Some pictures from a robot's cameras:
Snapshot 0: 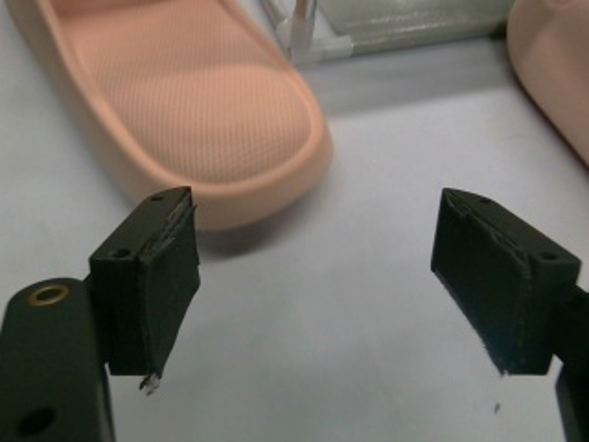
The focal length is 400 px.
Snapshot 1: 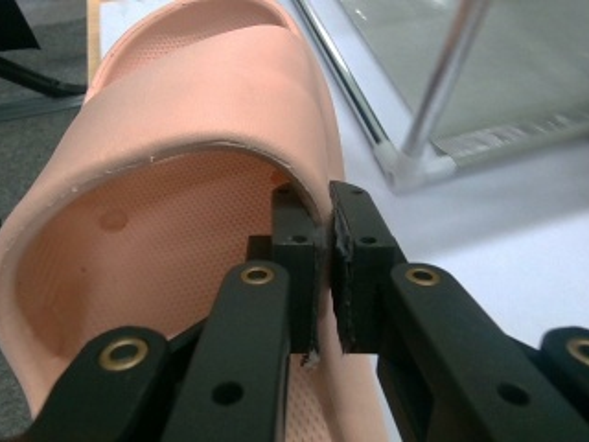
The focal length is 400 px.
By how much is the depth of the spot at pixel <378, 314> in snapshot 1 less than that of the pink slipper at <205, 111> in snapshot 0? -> 70 mm
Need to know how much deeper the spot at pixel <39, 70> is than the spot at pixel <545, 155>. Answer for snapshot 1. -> 985 mm
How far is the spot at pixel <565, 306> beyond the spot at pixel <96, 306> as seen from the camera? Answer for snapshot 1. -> 54 mm
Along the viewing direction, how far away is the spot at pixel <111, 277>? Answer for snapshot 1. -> 134 mm
